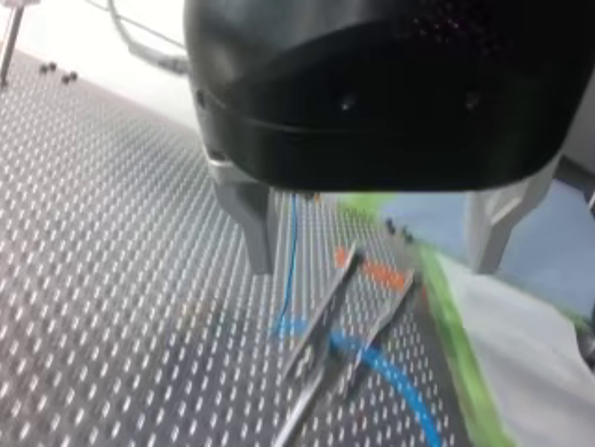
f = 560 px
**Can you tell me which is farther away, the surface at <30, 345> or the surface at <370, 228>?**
the surface at <370, 228>

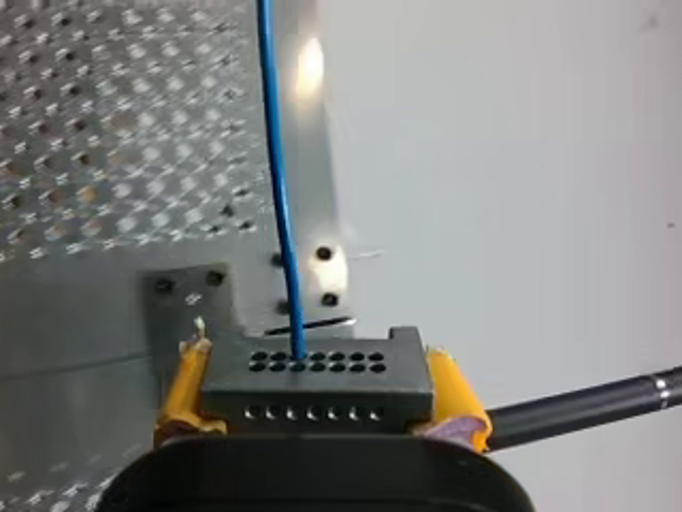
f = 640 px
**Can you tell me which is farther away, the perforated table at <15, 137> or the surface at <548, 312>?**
the surface at <548, 312>

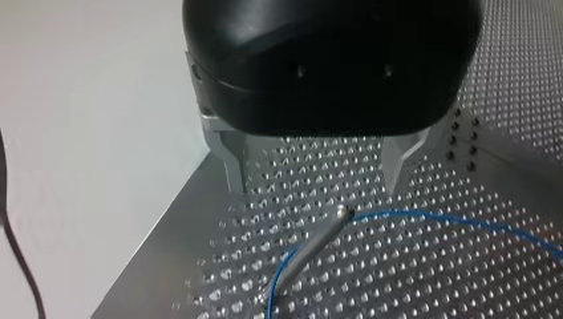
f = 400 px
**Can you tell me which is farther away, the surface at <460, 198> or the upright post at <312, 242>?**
the surface at <460, 198>

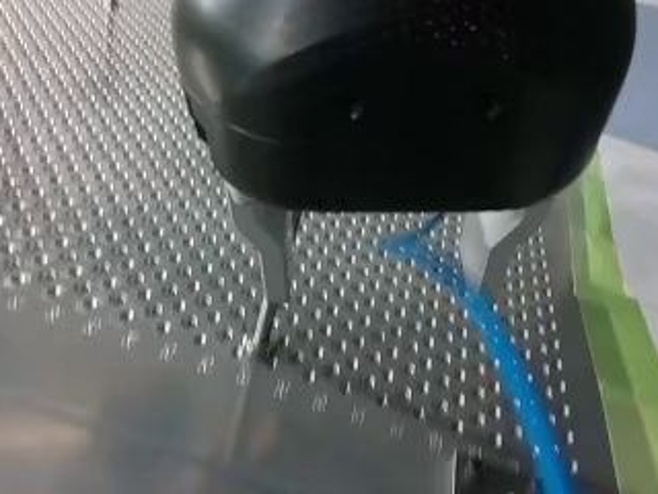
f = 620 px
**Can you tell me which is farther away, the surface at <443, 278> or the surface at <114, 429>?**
the surface at <443, 278>

